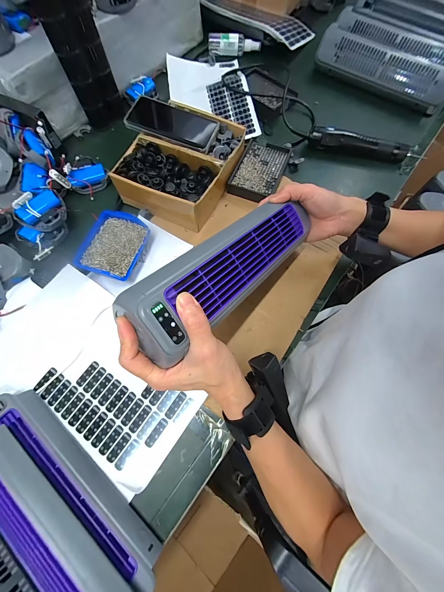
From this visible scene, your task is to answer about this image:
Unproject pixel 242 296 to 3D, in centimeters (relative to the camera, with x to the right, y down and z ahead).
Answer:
(2.3, 0.1, 28.0)

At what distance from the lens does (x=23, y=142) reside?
1.481ft

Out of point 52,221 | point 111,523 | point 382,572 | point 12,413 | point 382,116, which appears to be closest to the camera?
point 382,572

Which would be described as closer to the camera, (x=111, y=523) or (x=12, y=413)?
(x=111, y=523)

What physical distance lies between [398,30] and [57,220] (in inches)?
34.14

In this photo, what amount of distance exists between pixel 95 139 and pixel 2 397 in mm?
516

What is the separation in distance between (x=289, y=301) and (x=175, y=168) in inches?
12.56

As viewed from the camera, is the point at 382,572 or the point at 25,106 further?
the point at 25,106

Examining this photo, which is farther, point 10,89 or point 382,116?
point 382,116

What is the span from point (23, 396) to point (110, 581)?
0.785ft

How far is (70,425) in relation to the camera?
34.0 cm

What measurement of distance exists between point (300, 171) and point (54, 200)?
0.468 meters

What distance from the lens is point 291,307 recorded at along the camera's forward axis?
0.401 m

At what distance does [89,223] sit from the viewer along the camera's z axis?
0.463m

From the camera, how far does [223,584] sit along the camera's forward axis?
2.422 ft

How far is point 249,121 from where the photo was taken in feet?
1.782

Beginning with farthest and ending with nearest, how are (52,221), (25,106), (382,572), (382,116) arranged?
1. (382,116)
2. (25,106)
3. (52,221)
4. (382,572)

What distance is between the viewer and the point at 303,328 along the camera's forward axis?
0.389 m

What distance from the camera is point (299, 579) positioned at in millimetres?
334

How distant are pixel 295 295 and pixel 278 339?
81 millimetres

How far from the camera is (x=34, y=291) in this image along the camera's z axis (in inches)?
14.52

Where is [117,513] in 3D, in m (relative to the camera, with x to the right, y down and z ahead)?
(-0.125, 0.261, 0.296)

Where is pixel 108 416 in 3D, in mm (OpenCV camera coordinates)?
(-159, 169, 345)
